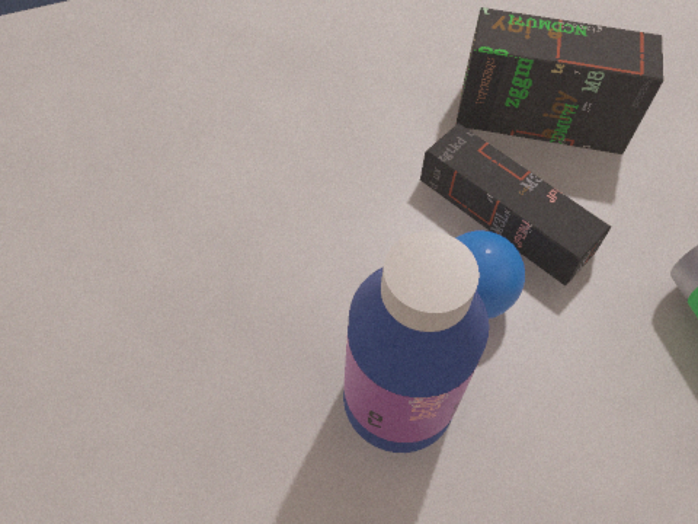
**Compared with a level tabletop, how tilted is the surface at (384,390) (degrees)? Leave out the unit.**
90

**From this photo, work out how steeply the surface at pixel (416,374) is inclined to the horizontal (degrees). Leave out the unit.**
62

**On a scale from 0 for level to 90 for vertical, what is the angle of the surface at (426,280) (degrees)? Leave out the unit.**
0

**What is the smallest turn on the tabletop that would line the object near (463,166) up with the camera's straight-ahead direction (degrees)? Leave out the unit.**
50

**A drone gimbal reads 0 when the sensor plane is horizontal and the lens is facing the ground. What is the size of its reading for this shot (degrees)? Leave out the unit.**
31

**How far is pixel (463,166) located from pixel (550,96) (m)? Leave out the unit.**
0.06

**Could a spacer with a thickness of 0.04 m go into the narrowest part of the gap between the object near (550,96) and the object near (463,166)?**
No.

